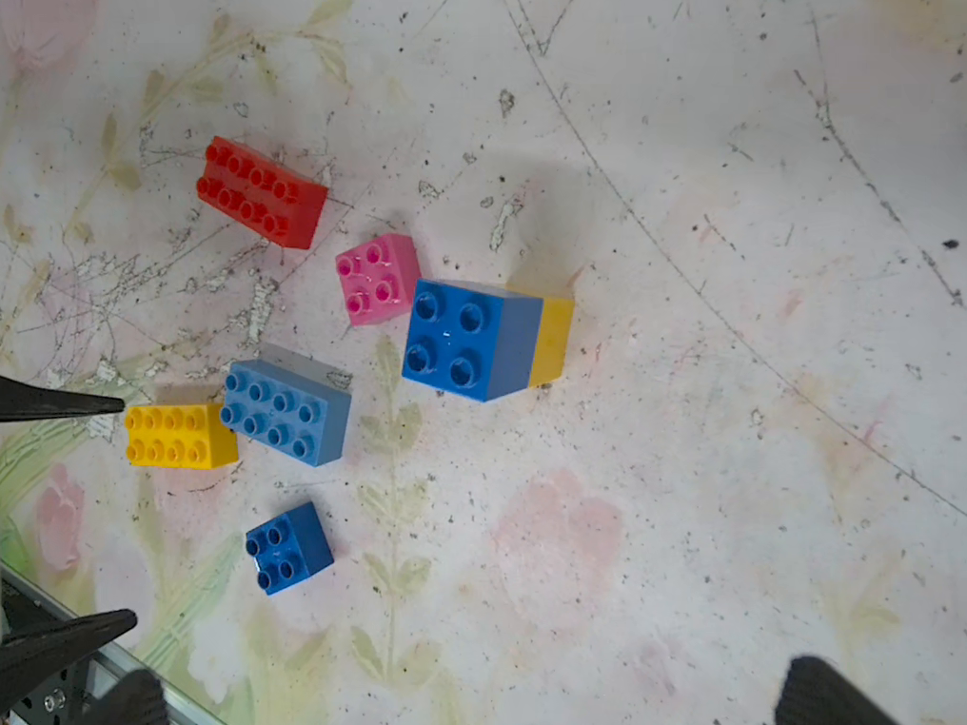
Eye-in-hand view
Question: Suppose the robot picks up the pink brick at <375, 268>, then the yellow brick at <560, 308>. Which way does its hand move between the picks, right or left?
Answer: right

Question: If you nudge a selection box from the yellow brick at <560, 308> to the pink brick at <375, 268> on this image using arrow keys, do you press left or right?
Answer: left

